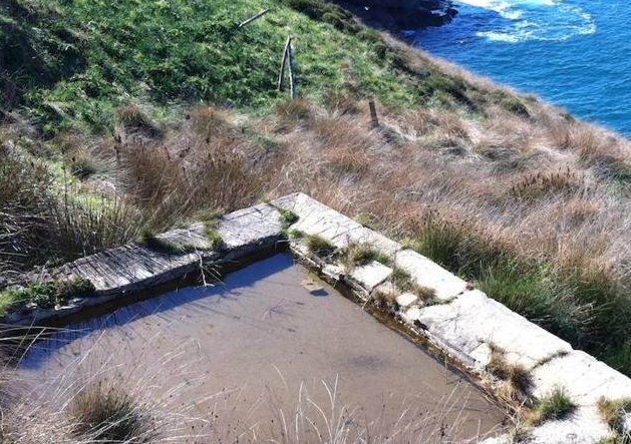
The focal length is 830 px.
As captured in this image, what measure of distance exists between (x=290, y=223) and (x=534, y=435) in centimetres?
329

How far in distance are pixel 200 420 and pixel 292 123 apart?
29.8 ft

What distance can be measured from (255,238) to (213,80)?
31.8 ft

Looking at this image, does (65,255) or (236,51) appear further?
(236,51)

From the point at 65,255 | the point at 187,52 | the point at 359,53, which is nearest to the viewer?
the point at 65,255

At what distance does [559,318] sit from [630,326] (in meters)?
0.54

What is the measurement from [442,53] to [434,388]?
36.3 m

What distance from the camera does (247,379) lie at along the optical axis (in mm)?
5183

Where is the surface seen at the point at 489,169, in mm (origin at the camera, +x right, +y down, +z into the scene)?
(2899, -874, 13654)

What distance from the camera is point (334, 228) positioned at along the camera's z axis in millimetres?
6943

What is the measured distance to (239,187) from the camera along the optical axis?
804cm

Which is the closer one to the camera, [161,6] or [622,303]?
[622,303]

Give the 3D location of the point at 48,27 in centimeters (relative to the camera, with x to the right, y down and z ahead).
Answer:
(-447, -328, 1471)

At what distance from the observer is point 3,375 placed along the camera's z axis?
451cm

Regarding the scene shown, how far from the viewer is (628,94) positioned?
34.6m

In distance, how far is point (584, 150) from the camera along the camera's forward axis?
1685 centimetres

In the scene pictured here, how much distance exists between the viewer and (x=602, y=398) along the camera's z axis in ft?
15.3

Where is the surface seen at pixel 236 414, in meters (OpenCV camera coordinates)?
(-0.45, 1.10, 4.79)

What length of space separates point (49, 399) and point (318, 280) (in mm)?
2419

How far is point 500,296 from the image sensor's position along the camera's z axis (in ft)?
19.8

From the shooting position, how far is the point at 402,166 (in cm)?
1042

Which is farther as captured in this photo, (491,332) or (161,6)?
(161,6)

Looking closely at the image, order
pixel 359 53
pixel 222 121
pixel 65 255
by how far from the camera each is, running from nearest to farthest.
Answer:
pixel 65 255, pixel 222 121, pixel 359 53
